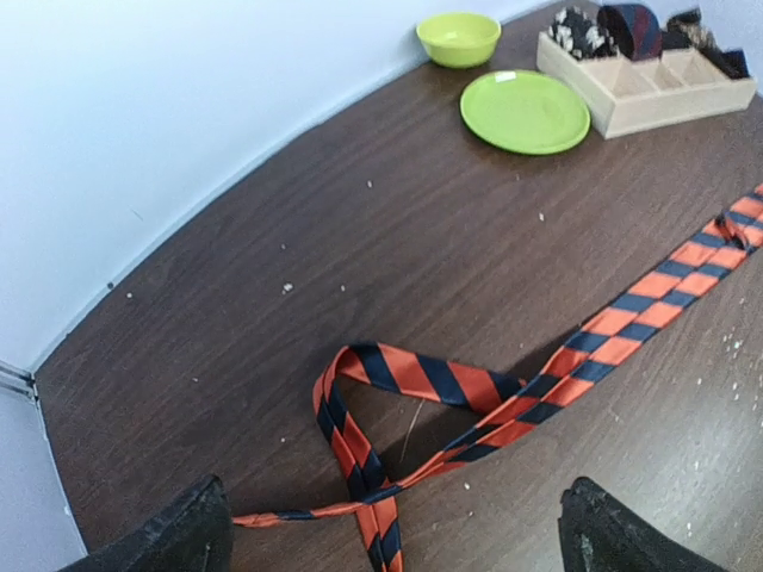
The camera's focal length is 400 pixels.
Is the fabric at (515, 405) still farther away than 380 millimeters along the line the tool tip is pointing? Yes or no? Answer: no
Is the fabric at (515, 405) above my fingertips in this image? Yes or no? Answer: Yes.
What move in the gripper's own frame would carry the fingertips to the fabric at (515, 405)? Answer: It's 8.7 centimeters to the right, 9.8 centimeters down and 15.6 centimeters forward in the gripper's frame.
